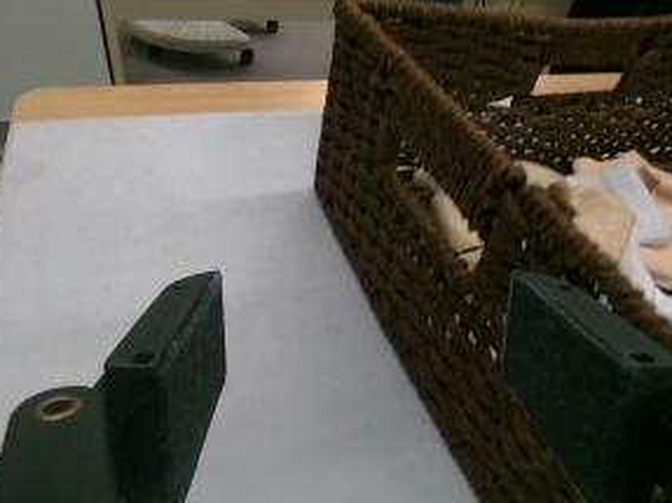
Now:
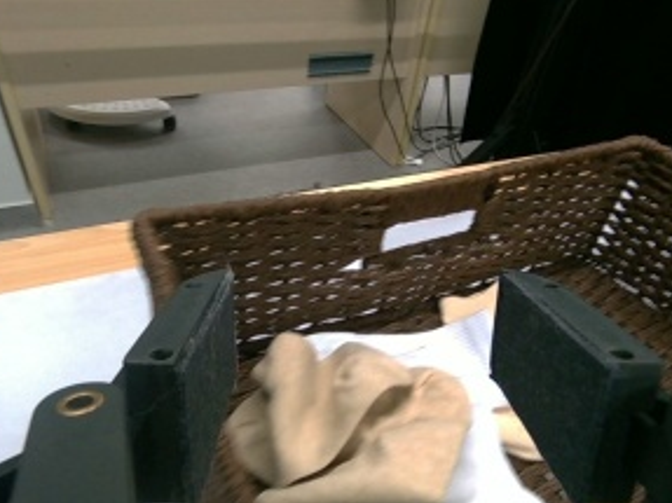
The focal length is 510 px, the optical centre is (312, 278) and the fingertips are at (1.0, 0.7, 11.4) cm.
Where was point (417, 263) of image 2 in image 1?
[562, 112]
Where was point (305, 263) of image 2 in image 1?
[464, 88]
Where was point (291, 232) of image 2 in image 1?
[460, 49]
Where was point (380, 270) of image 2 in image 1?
[528, 111]
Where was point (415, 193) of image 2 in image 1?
[580, 28]
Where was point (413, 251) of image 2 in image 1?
[561, 99]
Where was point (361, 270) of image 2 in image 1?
[511, 108]
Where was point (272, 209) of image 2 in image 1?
[453, 17]
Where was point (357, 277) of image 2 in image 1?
[506, 114]
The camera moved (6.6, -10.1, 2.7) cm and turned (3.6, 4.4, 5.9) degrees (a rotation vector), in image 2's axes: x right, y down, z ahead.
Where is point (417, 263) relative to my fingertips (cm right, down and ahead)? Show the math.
Same point in image 1: (562, 112)
Lens distortion: small
Corrected for the turn = (562, 112) rotated by (-3.6, -4.4, -5.9) degrees = (495, 130)
Disparity in y = 130 − 263 = -133 px
Pixels from centre = 130 − 278 = -148 px
Depth = (focal length × move down − pixels from centre × move ahead) ÷ disparity = (510 × (-10.1) − (-148) × 2.7) ÷ (-133) = (-5151 − (-399.6)) ÷ (-133) = -4751.4 ÷ (-133) = 35.7 cm
Right of the camera = (x − centre x) × depth ÷ focal length = (417 − 312) × 35.7 ÷ 510 = 7.4 cm
Down from the camera = (y − centre y) × depth ÷ focal length = (263 − 278) × 35.7 ÷ 510 = -1.1 cm
Offset = (right, down, depth) − fingertips = (7.4, -1.1, 35.7) − (1.0, 0.7, 11.4) = (6.4, -1.8, 24.3) cm
Between the fingers? no
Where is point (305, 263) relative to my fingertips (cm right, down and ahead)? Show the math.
Same point in image 1: (464, 88)
Lens distortion: small
Corrected for the turn = (464, 88) rotated by (-3.6, -4.4, -5.9) degrees = (402, 115)
Disparity in y = 115 − 263 = -148 px
Pixels from centre = 115 − 278 = -163 px
Depth = (focal length × move down − pixels from centre × move ahead) ÷ disparity = (510 × (-10.1) − (-163) × 2.7) ÷ (-148) = (-5151 − (-440.1)) ÷ (-148) = -4710.9 ÷ (-148) = 31.8 cm
Right of the camera = (x − centre x) × depth ÷ focal length = (305 − 312) × 31.8 ÷ 510 = -0.4 cm
Down from the camera = (y − centre y) × depth ÷ focal length = (263 − 278) × 31.8 ÷ 510 = -0.9 cm
Offset = (right, down, depth) − fingertips = (-0.4, -0.9, 31.8) − (1.0, 0.7, 11.4) = (-1.4, -1.6, 20.4) cm
Between the fingers? no
